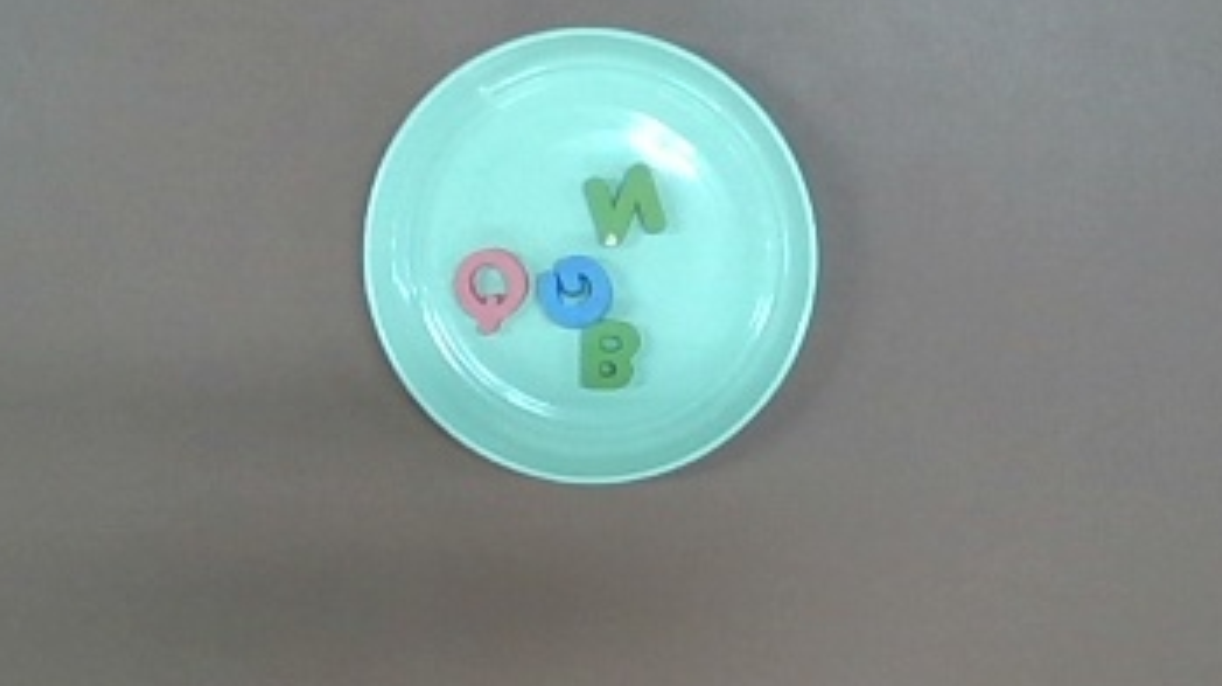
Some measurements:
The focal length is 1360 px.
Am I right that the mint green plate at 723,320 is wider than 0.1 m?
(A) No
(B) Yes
B
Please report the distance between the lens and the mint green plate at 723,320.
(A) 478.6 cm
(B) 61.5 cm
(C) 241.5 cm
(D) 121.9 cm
B
